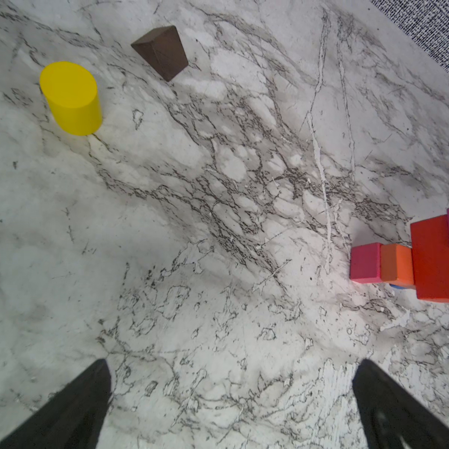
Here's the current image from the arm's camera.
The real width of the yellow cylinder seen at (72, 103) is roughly 30 millimetres.
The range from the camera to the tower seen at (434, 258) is 194 millimetres.
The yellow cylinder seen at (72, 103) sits 150 millimetres from the camera.
